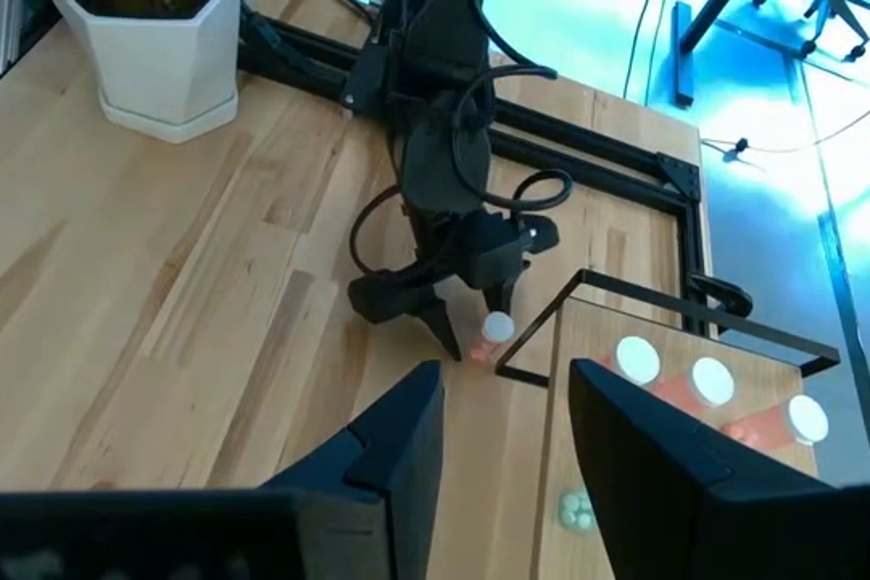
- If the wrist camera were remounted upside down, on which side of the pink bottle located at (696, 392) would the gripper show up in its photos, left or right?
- Right
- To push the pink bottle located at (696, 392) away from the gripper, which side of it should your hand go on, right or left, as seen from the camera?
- Left
